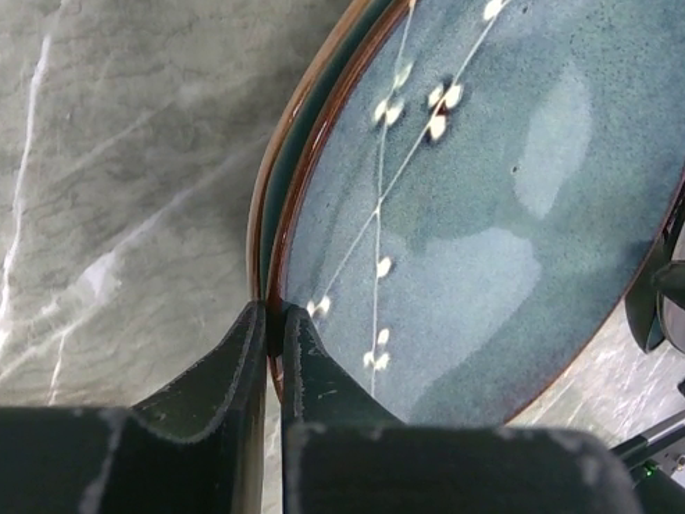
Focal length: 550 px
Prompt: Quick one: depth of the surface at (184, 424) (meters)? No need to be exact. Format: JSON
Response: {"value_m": 0.07}

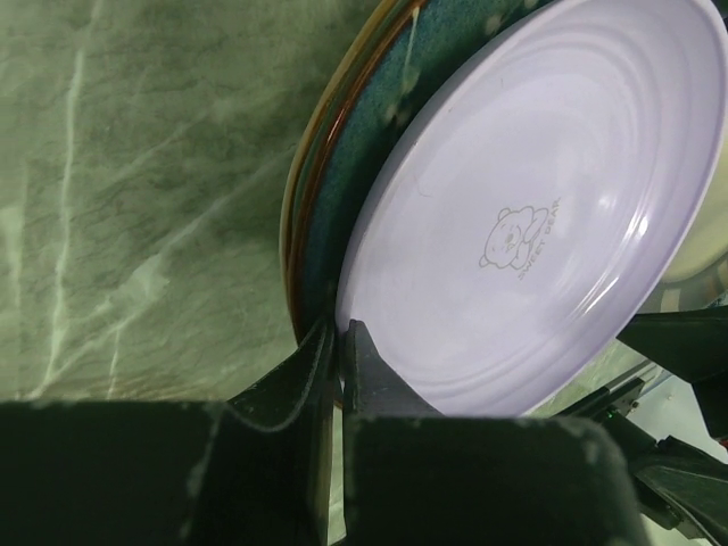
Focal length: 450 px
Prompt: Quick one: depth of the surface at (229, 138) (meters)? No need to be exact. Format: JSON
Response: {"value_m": 0.16}

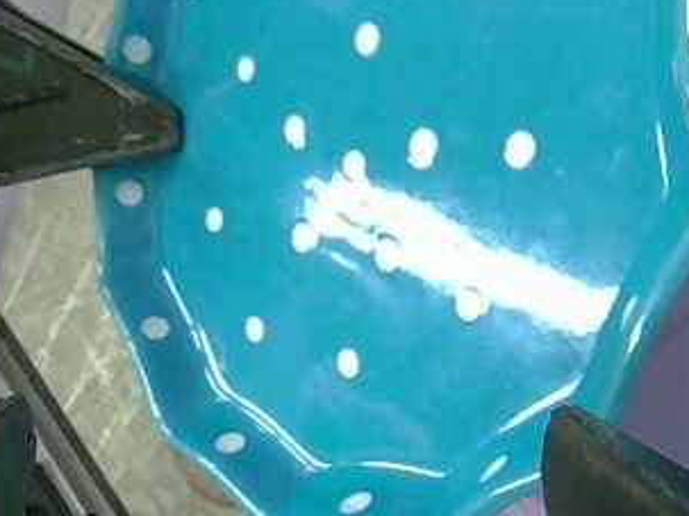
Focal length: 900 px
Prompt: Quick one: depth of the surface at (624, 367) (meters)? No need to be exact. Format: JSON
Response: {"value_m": 0.17}

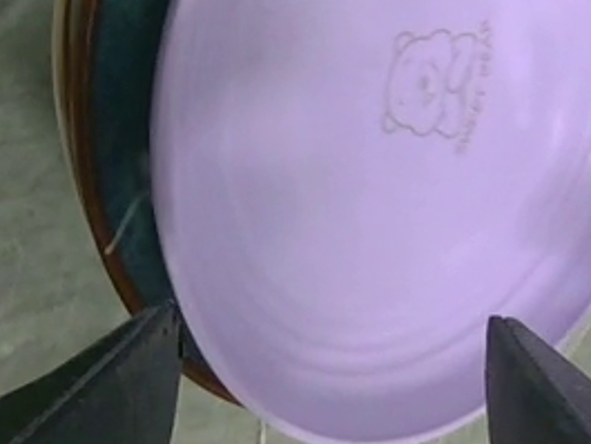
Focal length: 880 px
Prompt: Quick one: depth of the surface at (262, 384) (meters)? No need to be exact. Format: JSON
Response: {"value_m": 0.21}

